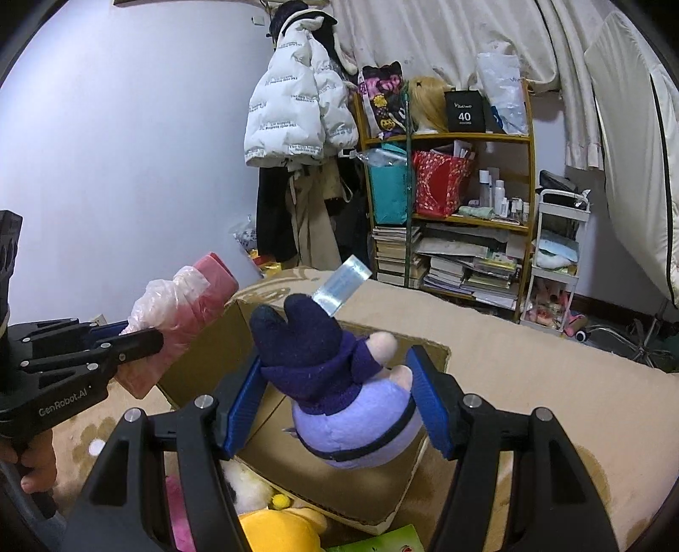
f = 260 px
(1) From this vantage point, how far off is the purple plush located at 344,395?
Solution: about 9.4 cm
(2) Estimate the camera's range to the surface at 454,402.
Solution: about 7.3 cm
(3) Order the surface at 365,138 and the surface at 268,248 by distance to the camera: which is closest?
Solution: the surface at 365,138
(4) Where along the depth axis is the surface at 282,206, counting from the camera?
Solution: about 110.7 cm
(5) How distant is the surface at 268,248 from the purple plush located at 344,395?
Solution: about 116.1 cm
